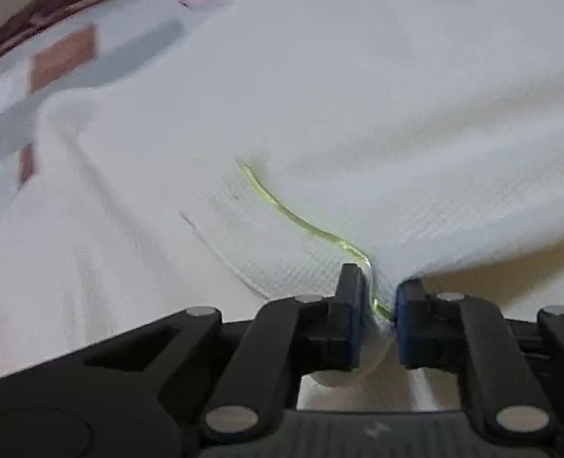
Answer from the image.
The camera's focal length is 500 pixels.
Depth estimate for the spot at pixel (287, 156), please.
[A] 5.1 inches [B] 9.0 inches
[B] 9.0 inches
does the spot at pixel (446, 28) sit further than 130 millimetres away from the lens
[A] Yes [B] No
[A] Yes
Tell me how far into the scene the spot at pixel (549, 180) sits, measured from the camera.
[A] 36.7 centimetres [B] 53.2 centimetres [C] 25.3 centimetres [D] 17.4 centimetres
[D] 17.4 centimetres
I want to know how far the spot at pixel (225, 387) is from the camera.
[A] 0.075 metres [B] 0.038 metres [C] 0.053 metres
[A] 0.075 metres
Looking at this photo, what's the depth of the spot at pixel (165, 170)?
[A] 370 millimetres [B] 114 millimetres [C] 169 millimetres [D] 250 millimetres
[D] 250 millimetres
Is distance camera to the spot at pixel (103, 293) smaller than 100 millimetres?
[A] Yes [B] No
[B] No
